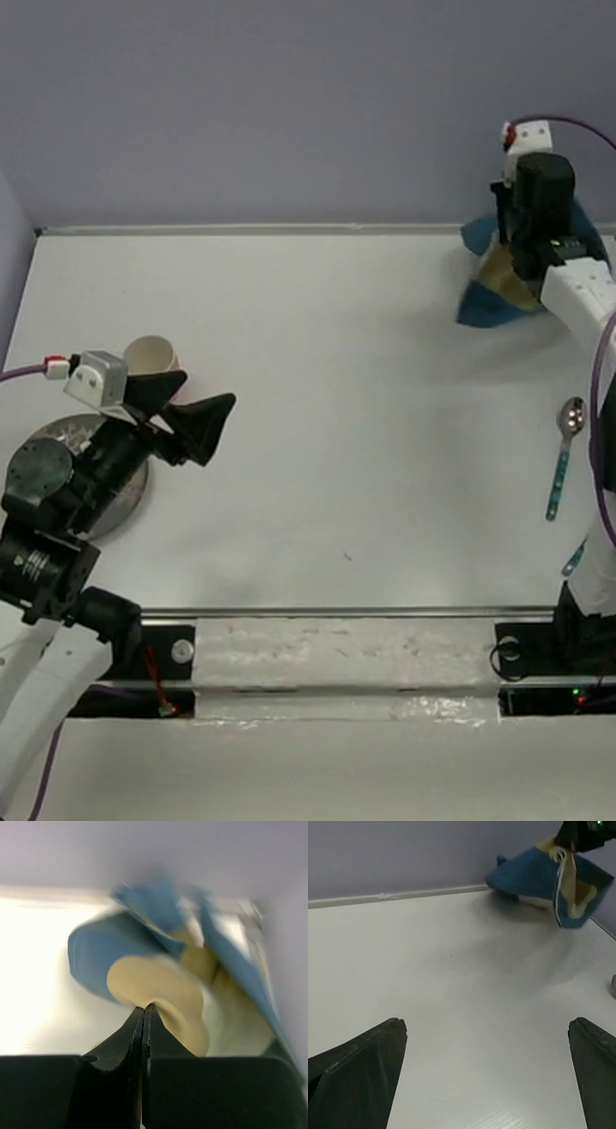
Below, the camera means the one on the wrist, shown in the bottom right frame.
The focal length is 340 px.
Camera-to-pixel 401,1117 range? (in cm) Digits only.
41.0
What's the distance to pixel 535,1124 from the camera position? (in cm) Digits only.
43.4
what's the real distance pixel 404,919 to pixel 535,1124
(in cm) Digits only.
45.9
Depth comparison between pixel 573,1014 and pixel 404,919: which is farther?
pixel 404,919
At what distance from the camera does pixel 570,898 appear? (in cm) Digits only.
59.0
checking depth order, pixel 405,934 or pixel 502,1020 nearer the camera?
pixel 502,1020
